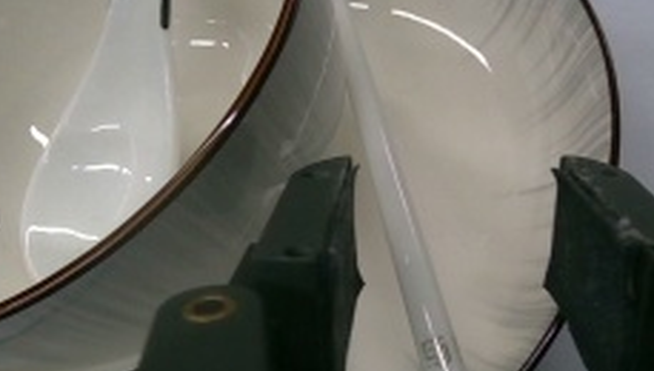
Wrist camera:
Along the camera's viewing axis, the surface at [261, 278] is 75 mm out.
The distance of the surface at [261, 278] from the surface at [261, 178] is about 24 mm.
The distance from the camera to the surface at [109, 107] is 156 mm.
